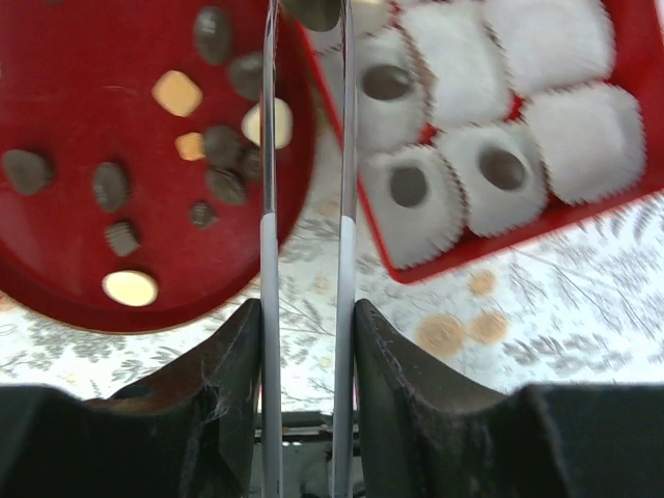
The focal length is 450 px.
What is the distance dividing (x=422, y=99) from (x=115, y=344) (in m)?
0.313

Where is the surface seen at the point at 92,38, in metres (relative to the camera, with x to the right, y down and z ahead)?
(-0.174, -0.153, 0.317)

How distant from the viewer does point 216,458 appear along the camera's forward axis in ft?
0.250

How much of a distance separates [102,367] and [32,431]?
15.53 inches

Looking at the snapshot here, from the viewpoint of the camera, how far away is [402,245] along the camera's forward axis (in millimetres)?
344

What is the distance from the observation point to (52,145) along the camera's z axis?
0.331 metres

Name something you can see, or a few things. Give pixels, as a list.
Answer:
- dark chocolate (314, 10)

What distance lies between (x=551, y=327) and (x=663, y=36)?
21.7 centimetres

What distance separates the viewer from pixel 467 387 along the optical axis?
0.077 meters

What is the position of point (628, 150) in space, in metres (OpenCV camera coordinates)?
(0.217, -0.072, 0.338)

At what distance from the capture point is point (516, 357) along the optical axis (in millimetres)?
381

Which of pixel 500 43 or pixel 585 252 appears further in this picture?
pixel 585 252

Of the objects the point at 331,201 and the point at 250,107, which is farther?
the point at 331,201

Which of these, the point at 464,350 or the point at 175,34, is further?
the point at 464,350

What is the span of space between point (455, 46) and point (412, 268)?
0.159 metres

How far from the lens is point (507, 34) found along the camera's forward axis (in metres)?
0.320

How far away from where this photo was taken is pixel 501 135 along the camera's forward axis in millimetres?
334

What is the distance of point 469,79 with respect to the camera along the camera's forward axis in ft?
1.063
